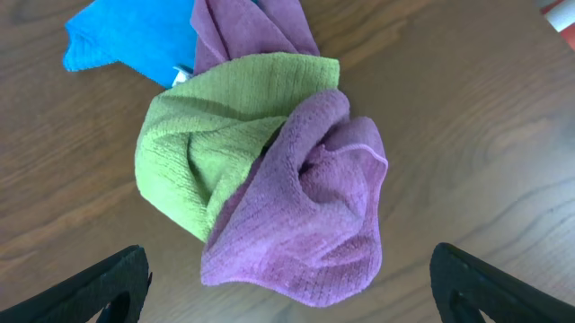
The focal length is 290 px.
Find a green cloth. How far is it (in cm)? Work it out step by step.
Location: (216, 117)
Endpoints: (151, 203), (279, 53)
Size in the image = sqrt((279 - 151)^2 + (203 - 53)^2) = 197 px
Real size ≈ 18.5 cm
Depth = focal length * real size / size in the image = 290 * 18.5 / 197 = 27.2 cm
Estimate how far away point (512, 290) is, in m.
0.063
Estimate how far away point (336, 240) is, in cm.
26.1
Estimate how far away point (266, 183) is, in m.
0.195
